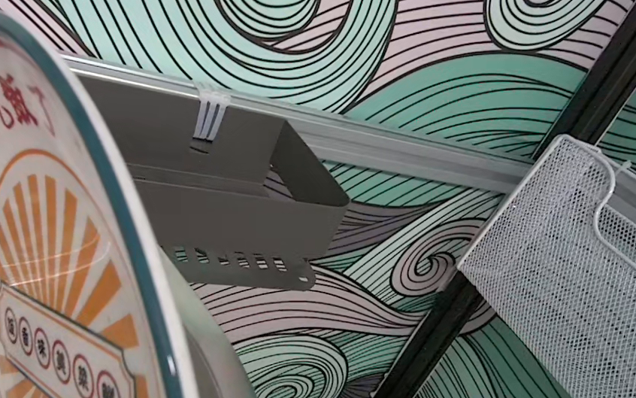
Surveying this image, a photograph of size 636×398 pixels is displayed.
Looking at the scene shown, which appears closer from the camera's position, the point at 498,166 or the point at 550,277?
the point at 550,277

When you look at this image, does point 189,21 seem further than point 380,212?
No

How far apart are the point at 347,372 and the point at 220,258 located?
17.70 inches

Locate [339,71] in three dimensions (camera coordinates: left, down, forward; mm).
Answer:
(-14, -98, 443)

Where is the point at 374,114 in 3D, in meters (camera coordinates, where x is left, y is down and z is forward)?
(-0.045, -0.070, 0.482)

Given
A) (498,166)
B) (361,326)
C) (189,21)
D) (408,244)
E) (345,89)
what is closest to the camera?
(189,21)

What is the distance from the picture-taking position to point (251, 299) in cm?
54.7

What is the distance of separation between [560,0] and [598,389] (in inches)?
11.98

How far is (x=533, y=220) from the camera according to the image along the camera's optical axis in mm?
510

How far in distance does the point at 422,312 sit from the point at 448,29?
13.40 inches

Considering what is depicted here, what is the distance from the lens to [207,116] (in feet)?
1.202

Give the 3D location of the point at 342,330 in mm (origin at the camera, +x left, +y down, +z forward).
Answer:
(-25, 152, 639)

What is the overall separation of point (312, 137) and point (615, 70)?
30.5cm

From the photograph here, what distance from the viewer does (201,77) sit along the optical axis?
39.1cm

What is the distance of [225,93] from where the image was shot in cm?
38.8

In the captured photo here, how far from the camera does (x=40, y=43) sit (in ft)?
0.314

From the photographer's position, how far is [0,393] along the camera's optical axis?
0.513 ft

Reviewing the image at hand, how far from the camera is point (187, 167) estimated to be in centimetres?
38.1

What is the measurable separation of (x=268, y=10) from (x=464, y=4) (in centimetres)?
17.1

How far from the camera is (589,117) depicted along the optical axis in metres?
0.559

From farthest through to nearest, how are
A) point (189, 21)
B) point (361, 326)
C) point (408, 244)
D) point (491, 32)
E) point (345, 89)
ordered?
point (361, 326) → point (408, 244) → point (491, 32) → point (345, 89) → point (189, 21)

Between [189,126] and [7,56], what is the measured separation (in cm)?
25.5

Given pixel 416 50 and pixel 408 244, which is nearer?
pixel 416 50
